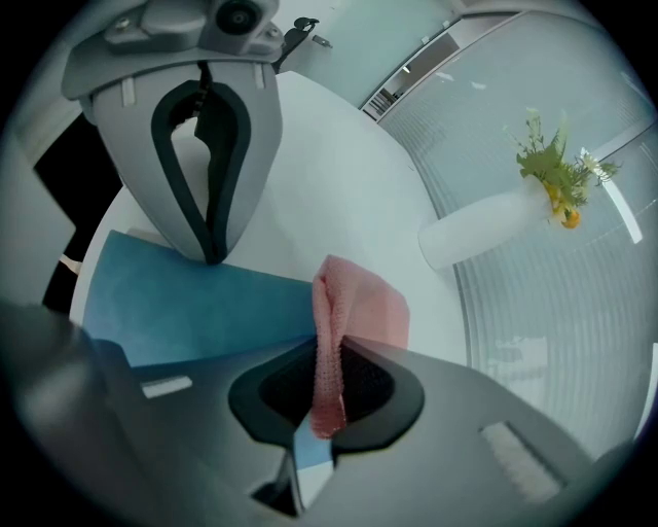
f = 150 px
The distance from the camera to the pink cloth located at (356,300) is 11.6 centimeters.
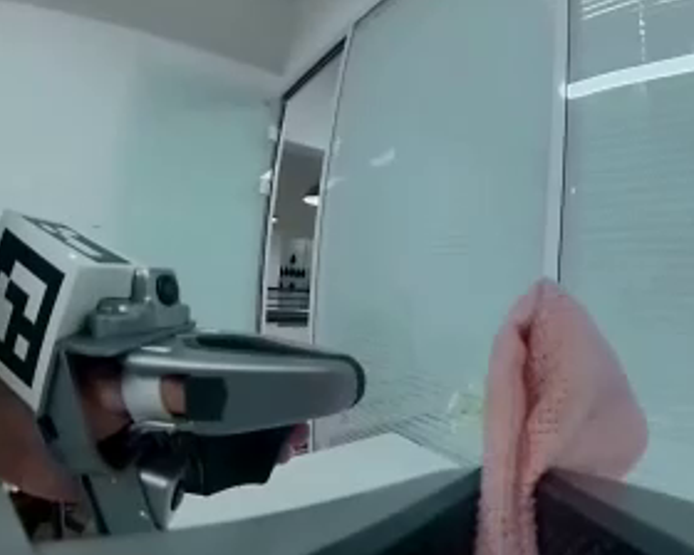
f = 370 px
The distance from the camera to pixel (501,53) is 81.6 centimeters.
